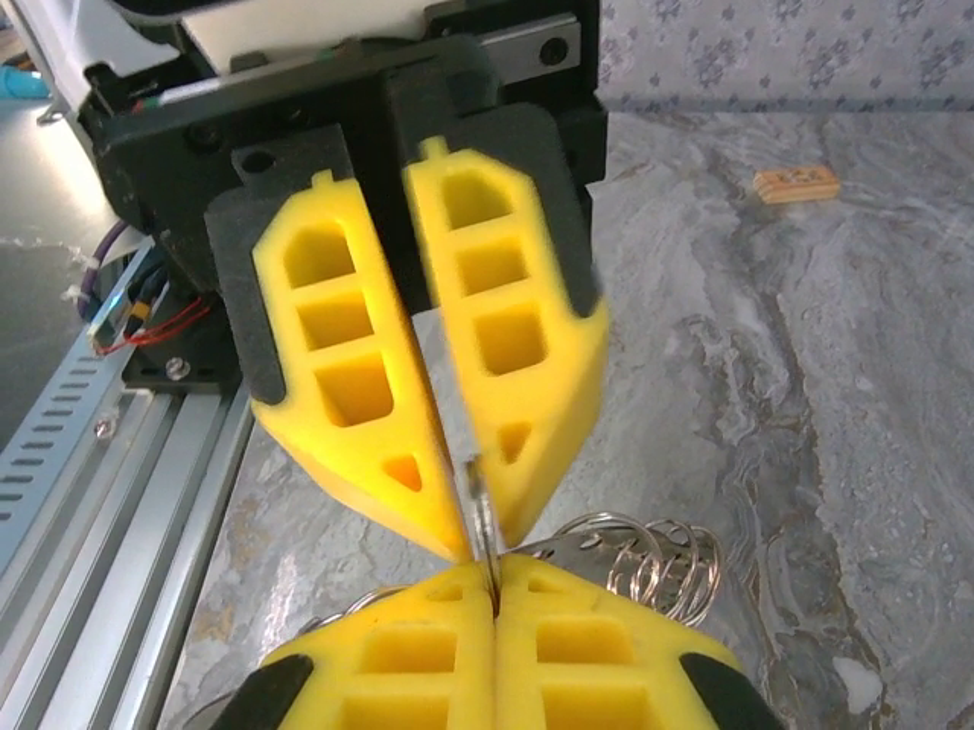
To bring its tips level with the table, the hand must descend 18.3cm.
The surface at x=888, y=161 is 0.0cm above the table.
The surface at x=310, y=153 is 22.1cm above the table.
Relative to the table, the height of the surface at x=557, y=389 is 20.6cm.
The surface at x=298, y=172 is 22.0cm above the table.
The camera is 27.6cm above the table.
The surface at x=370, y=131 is 22.0cm above the table.
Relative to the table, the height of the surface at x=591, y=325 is 21.1cm.
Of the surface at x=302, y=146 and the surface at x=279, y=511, the surface at x=302, y=146 is higher.
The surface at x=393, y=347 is 20.9cm above the table.
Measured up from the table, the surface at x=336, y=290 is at 21.3cm.
